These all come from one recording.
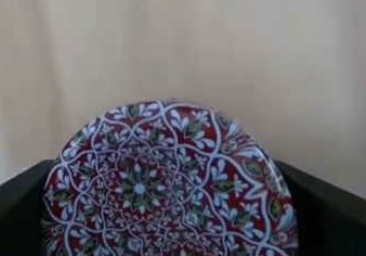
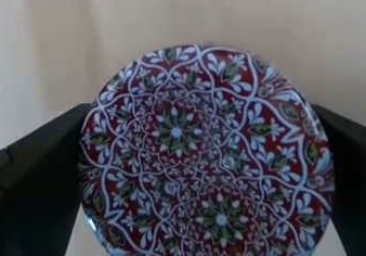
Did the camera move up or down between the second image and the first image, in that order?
up
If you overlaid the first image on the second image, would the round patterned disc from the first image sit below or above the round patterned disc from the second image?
below
